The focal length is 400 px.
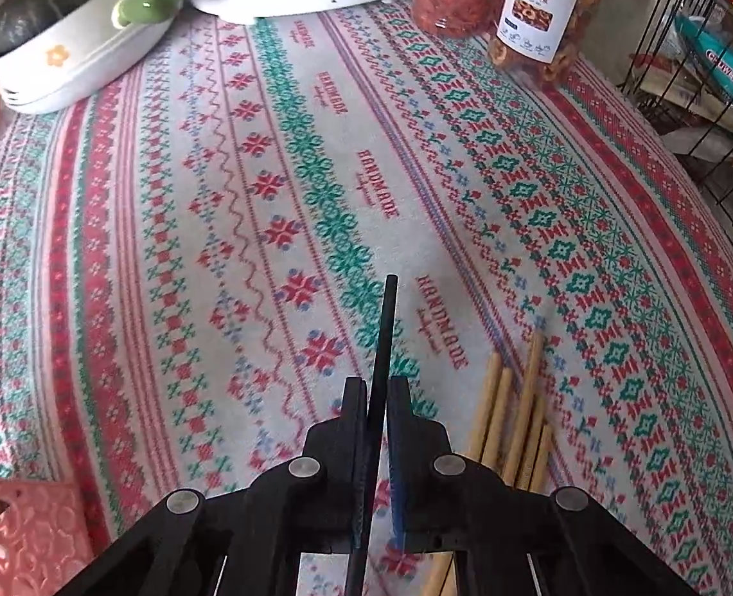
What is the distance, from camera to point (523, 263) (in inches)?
6.56

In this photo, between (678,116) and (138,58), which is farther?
(678,116)

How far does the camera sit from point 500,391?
0.145m

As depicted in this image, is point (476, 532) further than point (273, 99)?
No

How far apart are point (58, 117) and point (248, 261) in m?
0.230

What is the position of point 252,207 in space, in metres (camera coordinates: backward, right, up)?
(-0.180, -0.054, 0.043)

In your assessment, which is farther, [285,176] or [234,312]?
[285,176]

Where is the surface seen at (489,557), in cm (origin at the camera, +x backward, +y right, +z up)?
(-5.2, 1.9, -4.2)

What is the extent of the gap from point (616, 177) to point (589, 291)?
81mm

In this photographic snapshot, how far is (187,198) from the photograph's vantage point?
7.15 inches

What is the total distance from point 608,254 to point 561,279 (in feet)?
0.110

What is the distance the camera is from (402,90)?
8.13 inches

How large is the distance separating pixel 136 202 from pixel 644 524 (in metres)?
0.294

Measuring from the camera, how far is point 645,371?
146 millimetres

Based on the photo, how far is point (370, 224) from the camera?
17.5cm

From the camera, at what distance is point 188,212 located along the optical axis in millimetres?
179

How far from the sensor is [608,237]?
17.1cm
